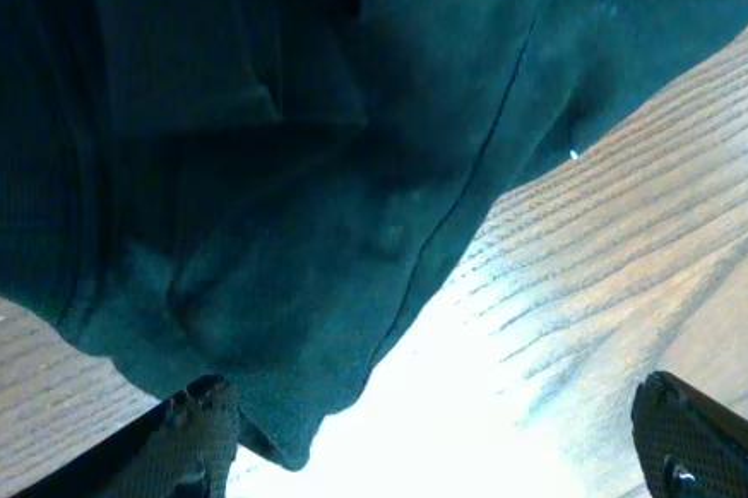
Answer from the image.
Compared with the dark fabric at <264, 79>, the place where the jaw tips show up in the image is lower.
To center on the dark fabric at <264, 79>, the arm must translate left.
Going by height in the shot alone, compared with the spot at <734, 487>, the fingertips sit higher.
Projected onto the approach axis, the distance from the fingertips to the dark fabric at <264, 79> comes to 5.2 cm.
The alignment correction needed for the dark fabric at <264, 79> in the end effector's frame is 3.8 cm to the left and 4.3 cm up.
